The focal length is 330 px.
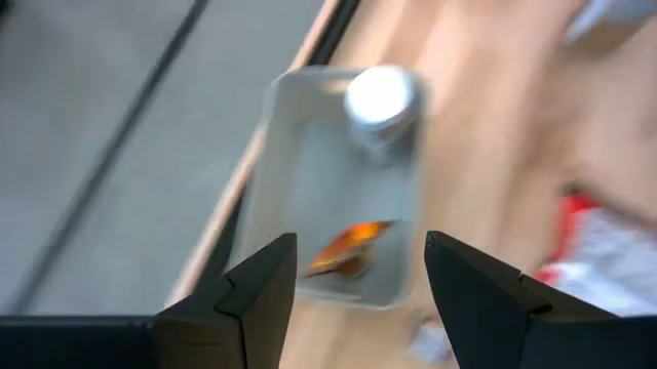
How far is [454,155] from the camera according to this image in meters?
0.341

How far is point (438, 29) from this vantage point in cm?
38.3

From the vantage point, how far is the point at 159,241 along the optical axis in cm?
132.8

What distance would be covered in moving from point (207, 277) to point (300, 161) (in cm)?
15.3

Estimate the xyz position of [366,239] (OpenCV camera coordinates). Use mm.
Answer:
(27, 39, 249)

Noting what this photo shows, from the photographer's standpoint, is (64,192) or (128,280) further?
(64,192)

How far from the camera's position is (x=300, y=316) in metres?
0.325

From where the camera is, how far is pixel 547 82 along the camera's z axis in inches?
13.56

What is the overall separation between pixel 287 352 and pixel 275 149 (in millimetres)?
195

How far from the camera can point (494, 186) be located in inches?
12.84

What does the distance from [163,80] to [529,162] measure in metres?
1.636

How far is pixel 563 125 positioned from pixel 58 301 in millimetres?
1770

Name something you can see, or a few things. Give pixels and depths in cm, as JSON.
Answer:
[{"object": "white-capped container", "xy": [382, 99], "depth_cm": 24.9}]

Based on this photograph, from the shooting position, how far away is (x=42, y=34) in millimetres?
1780

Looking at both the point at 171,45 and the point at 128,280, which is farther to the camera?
the point at 171,45

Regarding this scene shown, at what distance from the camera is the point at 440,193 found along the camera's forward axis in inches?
13.12

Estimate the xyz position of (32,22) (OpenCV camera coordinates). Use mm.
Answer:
(-1646, -914, 1815)

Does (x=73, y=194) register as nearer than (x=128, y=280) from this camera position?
No
